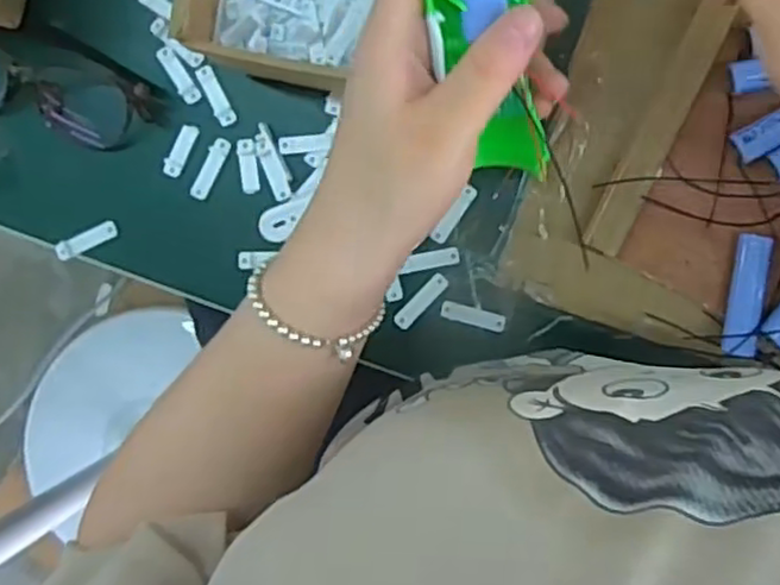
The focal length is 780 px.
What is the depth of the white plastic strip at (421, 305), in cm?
44.9
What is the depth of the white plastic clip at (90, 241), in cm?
46.1
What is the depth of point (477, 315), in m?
0.448
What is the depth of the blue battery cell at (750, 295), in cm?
43.1
